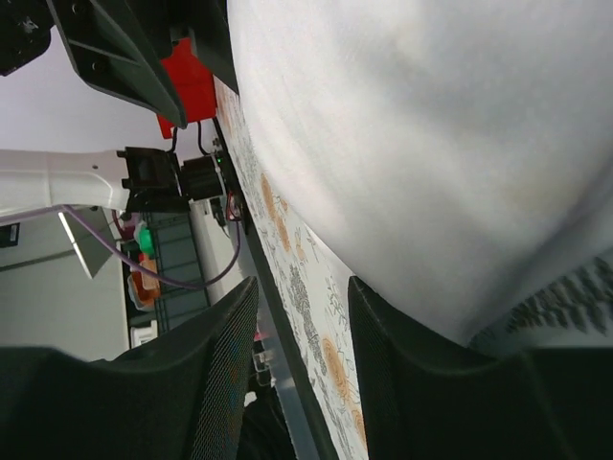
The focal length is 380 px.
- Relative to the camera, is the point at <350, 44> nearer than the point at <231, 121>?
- Yes.
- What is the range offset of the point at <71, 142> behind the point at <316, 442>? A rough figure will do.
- 378 mm.
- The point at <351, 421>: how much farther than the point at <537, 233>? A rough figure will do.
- 165 mm.
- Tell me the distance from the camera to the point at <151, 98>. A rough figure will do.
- 199 mm.
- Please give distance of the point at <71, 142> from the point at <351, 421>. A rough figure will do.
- 782 mm.
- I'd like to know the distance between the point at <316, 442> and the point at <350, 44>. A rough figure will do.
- 376 mm.
